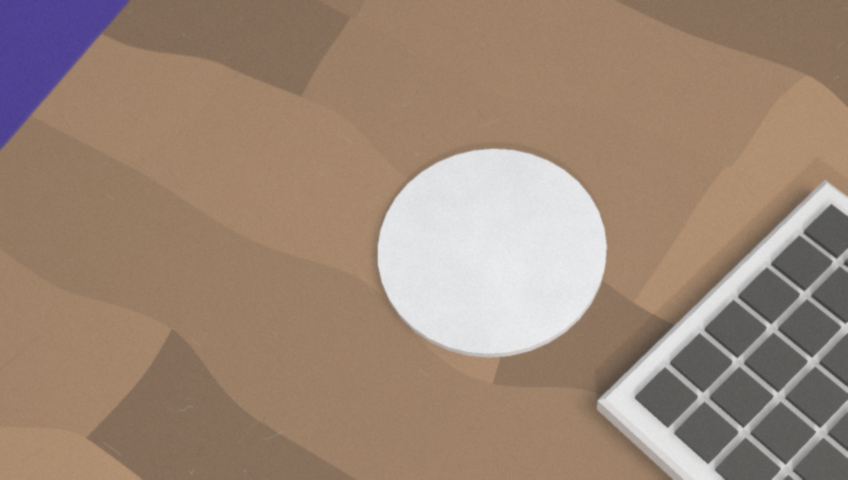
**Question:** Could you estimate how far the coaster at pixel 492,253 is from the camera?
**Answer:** It's roughly 48.7 cm from the lens.

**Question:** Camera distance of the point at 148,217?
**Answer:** Depth: 51.7 cm.

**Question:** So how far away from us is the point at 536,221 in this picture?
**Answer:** It's 49.2 cm away.

